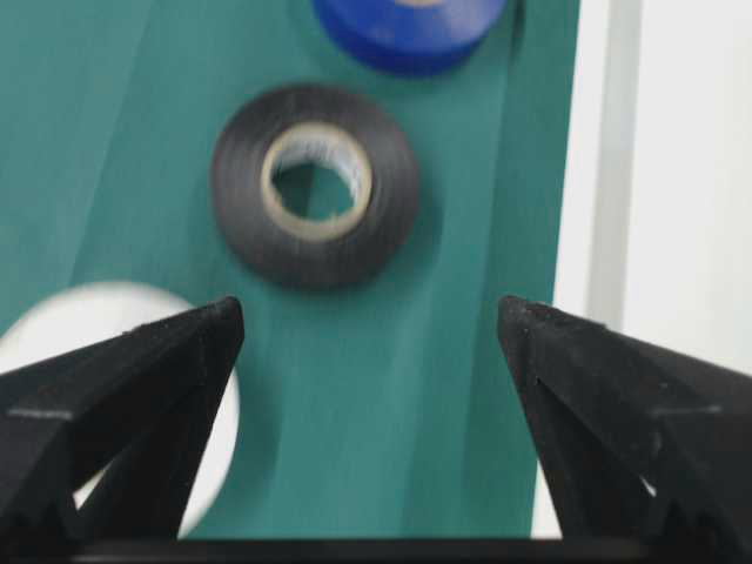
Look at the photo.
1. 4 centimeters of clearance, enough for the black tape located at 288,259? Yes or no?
No.
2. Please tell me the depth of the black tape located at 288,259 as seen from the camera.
Approximately 24.9 centimeters.
